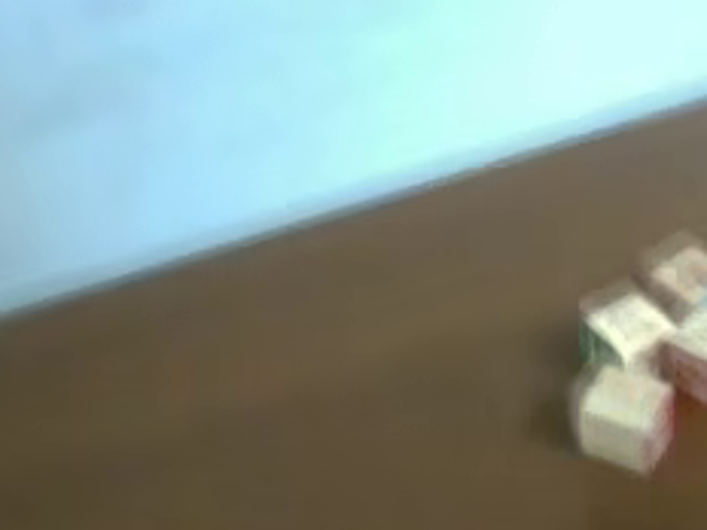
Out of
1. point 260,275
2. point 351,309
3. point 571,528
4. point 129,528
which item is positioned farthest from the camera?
point 260,275

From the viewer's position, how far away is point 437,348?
523 millimetres

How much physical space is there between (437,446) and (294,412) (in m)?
0.08

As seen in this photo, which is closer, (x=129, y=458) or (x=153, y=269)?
(x=129, y=458)

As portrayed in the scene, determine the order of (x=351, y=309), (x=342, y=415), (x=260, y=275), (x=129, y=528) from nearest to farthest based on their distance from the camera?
(x=129, y=528) → (x=342, y=415) → (x=351, y=309) → (x=260, y=275)

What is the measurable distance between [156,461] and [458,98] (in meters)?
0.28

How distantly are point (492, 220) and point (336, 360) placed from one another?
0.14 m

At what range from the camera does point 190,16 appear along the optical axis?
1.793 feet

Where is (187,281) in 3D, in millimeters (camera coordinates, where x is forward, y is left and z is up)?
(614, 105, -11)

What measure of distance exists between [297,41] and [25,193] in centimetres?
18.4

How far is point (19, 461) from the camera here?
518 mm

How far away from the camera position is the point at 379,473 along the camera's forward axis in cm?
46.5

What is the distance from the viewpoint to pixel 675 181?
594 mm

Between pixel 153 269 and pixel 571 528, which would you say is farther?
pixel 153 269

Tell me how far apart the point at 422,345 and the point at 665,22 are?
0.26m

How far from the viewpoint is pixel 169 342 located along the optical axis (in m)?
0.57

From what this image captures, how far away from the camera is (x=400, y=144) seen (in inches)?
24.52

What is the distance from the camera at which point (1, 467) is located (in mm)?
517

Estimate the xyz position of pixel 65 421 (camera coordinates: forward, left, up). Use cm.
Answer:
(53.5, 16.0, -8.7)

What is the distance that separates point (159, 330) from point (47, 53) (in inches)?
6.64

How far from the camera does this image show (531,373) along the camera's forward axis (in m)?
0.50

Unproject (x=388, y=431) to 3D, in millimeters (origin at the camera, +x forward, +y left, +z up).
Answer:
(485, -16, -82)

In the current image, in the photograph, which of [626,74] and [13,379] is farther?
[626,74]
